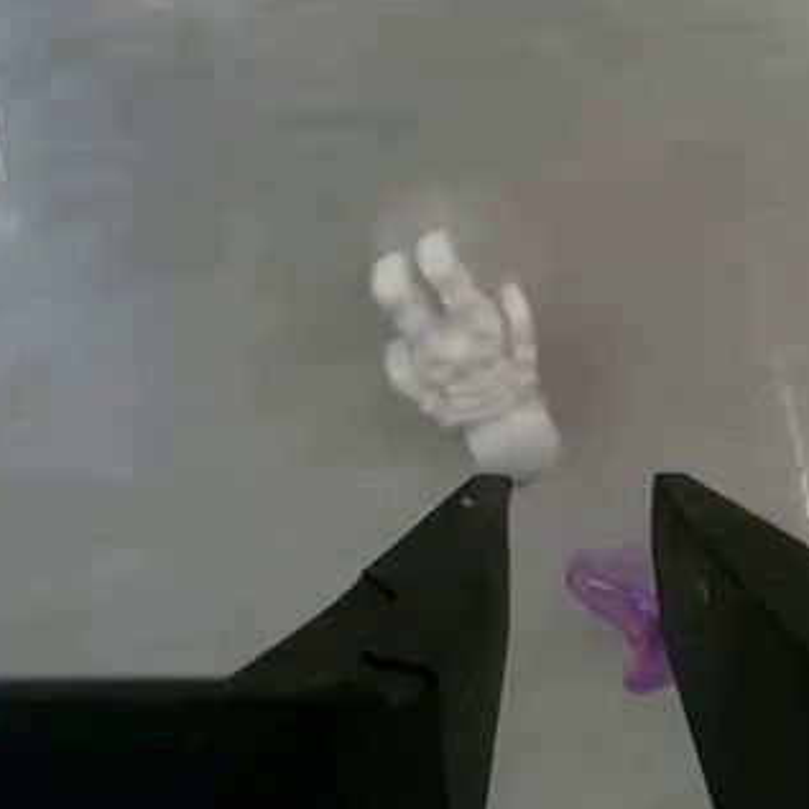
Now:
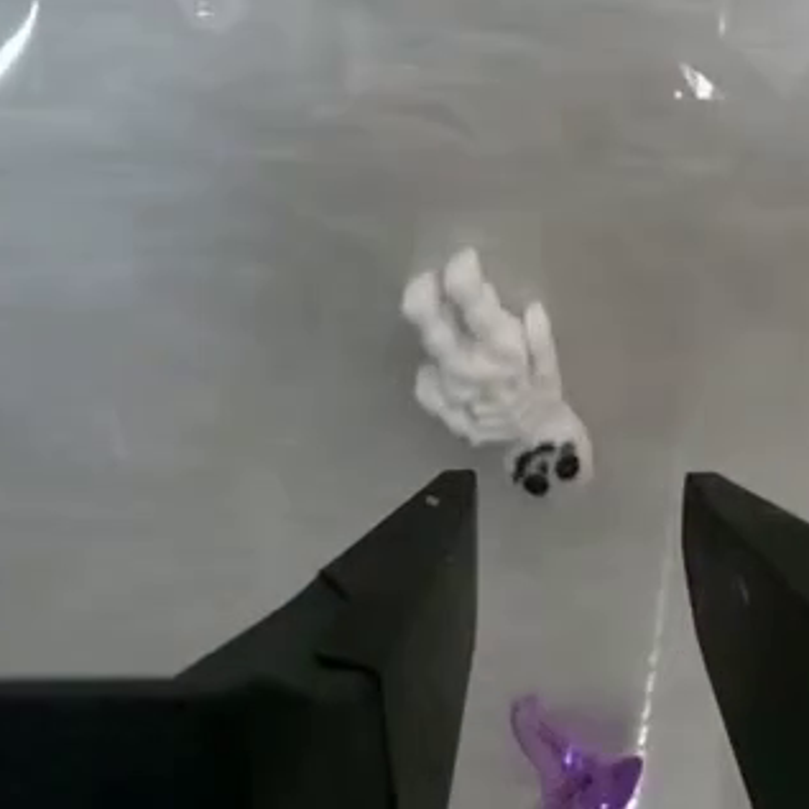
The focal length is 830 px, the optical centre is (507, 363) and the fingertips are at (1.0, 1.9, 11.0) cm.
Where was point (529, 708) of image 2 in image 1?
[583, 568]
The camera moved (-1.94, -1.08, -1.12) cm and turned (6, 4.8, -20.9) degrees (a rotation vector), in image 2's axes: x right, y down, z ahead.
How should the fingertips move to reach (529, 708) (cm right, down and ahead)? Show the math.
In image 1: (583, 568)
Lens distortion: small
Without the rotation = (583, 568) rotated by (-6, -4.8, 20.9) degrees = (419, 663)
Parallax in x = 419 - 529 = -110 px
Pixels from centre = 419 - 507 = -88 px
Depth = (focal length * move right - pixels from centre * move ahead) / parallax = (830 * (-1.94) - (-88) * (-1.12)) / (-110) = (-1610.2 - 98.56) / (-110) = -1708.76 / (-110) = 15.5 cm
Right of the camera = (x - centre x) * depth / focal length = (529 - 507) * 15.5 / 830 = 0.4 cm
Down from the camera = (y - centre y) * depth / focal length = (708 - 363) * 15.5 / 830 = 6.4 cm
Offset = (right, down, depth) - fingertips = (0.4, 6.4, 15.5) - (1.0, 1.9, 11.0) = (-0.6, 4.5, 4.5) cm
If I closed now, would that point be between the fingertips? no
